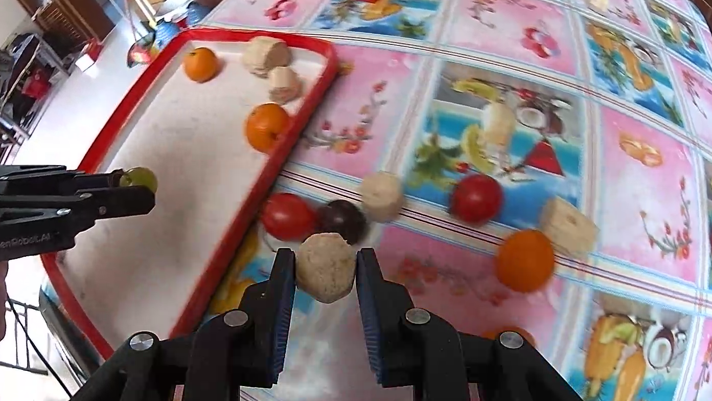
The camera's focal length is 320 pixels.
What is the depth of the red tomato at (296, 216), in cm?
18.9
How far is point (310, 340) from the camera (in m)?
0.17
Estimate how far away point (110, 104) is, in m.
1.84
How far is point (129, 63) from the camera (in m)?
1.99
